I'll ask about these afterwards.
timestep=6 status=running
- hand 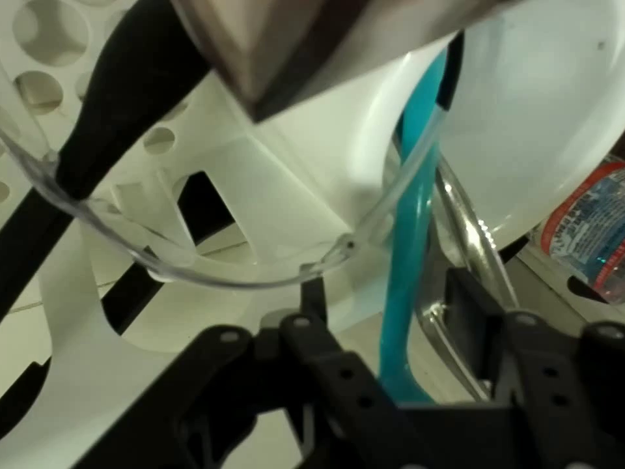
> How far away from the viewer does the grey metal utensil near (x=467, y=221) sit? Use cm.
19.4cm.
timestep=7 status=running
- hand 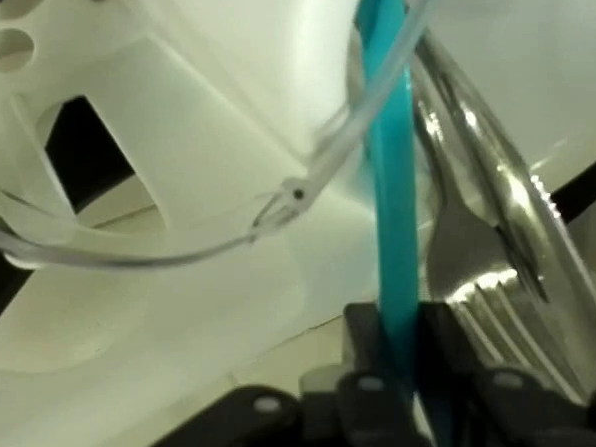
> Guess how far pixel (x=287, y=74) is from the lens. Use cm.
14.1cm.
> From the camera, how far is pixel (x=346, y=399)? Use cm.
12.2cm.
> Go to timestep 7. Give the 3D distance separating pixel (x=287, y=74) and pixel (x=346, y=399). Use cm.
6.2cm.
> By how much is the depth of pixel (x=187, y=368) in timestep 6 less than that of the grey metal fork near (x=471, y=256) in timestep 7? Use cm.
8.2cm.
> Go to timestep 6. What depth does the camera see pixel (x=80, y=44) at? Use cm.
17.0cm.
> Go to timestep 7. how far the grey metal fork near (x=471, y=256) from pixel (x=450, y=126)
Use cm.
3.3cm.
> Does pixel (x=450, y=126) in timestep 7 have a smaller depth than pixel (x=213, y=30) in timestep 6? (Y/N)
N.
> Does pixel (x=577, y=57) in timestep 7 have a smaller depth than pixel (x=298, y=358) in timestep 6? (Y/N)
N.
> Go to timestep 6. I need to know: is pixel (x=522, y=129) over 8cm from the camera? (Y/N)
Y.
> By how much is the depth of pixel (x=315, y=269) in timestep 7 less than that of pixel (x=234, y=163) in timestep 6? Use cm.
4.3cm.
